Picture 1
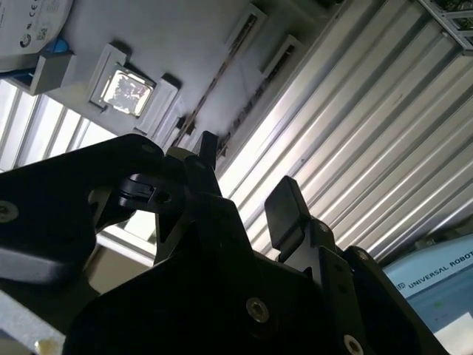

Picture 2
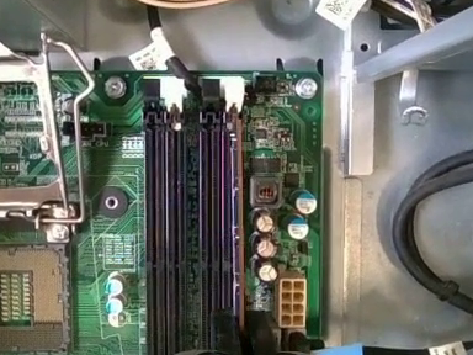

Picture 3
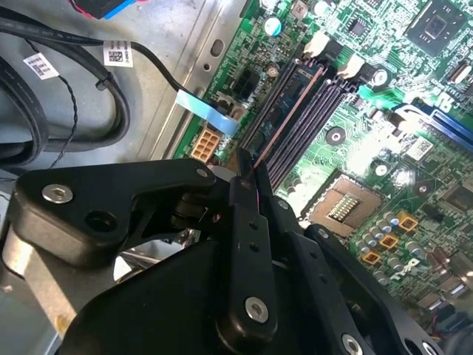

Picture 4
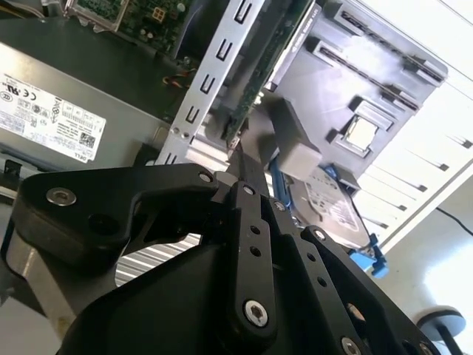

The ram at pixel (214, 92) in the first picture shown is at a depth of 0.251 meters.
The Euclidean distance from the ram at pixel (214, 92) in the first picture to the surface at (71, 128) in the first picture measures 0.144 meters.
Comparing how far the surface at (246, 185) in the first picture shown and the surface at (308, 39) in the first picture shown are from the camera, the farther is the surface at (246, 185) in the first picture shown.
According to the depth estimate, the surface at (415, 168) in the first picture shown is 0.294 meters from the camera.
